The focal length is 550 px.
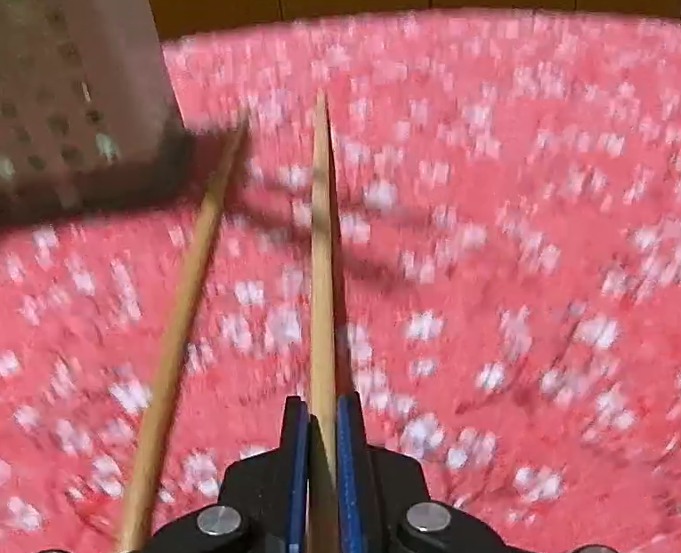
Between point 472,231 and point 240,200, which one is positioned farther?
point 240,200

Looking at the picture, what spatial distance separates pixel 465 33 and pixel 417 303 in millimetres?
219

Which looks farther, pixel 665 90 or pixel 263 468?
pixel 665 90

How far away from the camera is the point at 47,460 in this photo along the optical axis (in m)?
0.146

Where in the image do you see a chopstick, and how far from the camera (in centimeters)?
[321,266], 17.6 centimeters

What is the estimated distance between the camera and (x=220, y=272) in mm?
192

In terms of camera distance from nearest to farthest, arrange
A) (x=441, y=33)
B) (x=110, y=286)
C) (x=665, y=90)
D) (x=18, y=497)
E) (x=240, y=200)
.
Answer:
1. (x=18, y=497)
2. (x=110, y=286)
3. (x=240, y=200)
4. (x=665, y=90)
5. (x=441, y=33)

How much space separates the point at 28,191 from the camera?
0.217m

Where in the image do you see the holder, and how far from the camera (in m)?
(3, 52), 0.164 m

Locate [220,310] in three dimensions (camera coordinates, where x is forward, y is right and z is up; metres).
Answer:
(0.181, -0.040, -0.011)

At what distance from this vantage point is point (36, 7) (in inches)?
6.03

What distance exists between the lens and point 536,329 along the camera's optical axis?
0.533 ft

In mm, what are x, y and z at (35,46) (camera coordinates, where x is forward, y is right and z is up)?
(165, -111, 84)

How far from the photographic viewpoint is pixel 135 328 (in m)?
0.178

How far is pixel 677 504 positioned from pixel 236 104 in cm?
26.1

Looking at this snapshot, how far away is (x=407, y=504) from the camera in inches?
3.16

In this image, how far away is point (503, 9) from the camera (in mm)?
1302

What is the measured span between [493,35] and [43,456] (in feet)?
1.059

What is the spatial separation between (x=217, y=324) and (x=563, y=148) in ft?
0.536
